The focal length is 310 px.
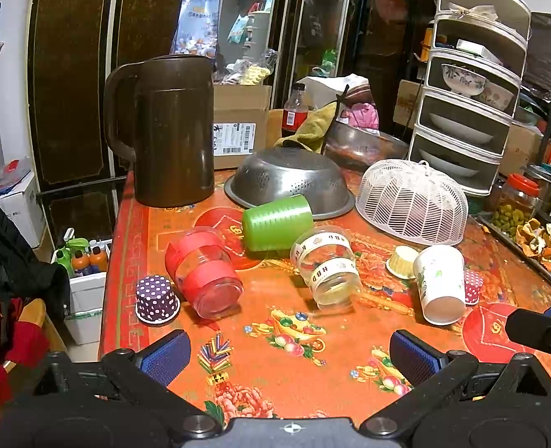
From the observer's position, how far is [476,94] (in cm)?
52.4

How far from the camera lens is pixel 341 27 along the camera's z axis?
109.1cm

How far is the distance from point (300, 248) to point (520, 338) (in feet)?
0.821

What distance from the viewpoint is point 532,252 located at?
0.469 metres

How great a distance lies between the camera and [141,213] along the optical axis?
492 millimetres

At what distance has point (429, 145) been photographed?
64.9cm

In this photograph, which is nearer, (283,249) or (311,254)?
(311,254)

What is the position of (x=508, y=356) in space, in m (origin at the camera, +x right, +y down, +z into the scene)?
(0.291, 0.155, 0.275)

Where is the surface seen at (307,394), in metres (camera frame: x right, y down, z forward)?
(0.027, 0.147, 0.239)

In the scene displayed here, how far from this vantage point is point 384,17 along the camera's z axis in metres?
1.095

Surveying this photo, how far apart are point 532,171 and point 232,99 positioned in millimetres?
705

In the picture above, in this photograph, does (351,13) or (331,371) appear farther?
(351,13)

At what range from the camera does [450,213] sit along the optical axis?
1.520 feet

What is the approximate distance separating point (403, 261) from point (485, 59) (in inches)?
18.89

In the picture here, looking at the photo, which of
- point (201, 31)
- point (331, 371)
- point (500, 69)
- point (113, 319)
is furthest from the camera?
point (201, 31)

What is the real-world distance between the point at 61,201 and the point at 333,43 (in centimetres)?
126.0

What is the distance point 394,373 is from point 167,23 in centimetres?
113.0

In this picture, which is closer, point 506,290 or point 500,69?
point 506,290

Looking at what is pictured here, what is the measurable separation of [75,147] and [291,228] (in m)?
0.972

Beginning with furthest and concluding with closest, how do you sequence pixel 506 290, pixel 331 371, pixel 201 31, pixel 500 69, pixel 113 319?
pixel 201 31 > pixel 500 69 > pixel 506 290 > pixel 113 319 > pixel 331 371

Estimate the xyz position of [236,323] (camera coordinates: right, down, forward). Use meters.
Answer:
(-0.041, 0.101, 0.305)

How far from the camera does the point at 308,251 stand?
0.331 m

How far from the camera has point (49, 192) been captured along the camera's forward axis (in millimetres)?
955
